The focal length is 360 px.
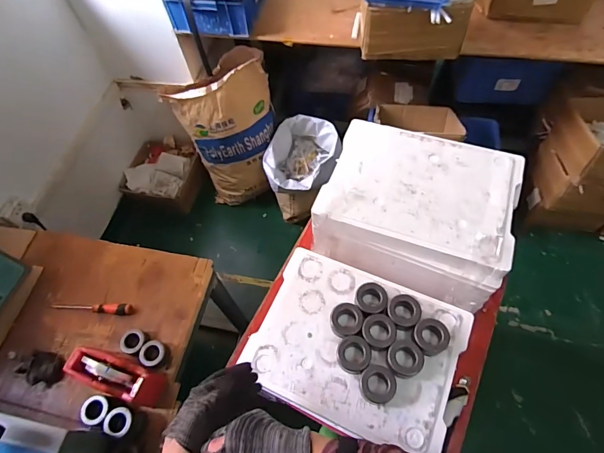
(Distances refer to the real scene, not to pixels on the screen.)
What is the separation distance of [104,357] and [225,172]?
0.99 metres

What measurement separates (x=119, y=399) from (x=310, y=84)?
5.203 ft

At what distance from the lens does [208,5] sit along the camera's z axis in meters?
1.19

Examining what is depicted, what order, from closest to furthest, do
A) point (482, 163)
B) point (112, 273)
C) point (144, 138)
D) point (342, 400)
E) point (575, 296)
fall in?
point (342, 400) → point (482, 163) → point (112, 273) → point (575, 296) → point (144, 138)

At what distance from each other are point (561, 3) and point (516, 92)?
43.0cm

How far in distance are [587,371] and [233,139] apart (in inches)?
63.57

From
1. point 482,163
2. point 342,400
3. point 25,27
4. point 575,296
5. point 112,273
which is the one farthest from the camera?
point 575,296

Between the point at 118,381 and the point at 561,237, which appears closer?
the point at 118,381

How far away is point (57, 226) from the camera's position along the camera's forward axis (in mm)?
1538

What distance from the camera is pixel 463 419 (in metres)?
0.74

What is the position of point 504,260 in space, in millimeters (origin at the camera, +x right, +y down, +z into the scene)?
(364, 61, 656)

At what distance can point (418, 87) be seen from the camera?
1.90 meters

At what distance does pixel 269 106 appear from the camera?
5.044ft

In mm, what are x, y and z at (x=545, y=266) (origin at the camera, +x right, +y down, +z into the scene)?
(1080, 178, 1614)

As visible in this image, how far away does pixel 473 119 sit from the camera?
5.119 feet

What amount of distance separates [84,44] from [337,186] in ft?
4.40

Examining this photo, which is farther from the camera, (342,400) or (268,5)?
(268,5)

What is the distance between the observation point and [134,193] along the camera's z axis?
1670 mm

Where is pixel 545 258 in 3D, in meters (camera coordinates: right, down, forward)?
(1.082, 0.143, 1.616)

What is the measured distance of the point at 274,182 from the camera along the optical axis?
152.2 centimetres

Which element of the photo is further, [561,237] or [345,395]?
[561,237]

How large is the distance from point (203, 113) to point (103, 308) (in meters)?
0.83

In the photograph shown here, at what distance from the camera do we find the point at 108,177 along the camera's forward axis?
1694 millimetres
